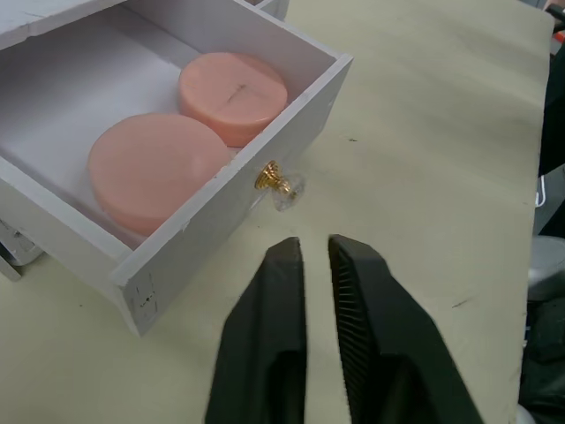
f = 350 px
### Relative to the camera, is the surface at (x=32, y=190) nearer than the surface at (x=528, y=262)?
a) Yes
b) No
a

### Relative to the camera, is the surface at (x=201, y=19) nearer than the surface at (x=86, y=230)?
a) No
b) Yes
a

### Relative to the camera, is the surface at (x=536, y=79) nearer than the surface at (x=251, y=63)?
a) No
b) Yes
a

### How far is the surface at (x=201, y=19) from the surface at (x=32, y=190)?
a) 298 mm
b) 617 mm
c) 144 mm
c

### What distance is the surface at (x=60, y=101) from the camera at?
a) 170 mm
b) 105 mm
a

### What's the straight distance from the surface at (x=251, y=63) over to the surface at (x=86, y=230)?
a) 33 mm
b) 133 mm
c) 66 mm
b

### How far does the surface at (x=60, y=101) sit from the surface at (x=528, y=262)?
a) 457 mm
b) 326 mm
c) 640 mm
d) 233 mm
b

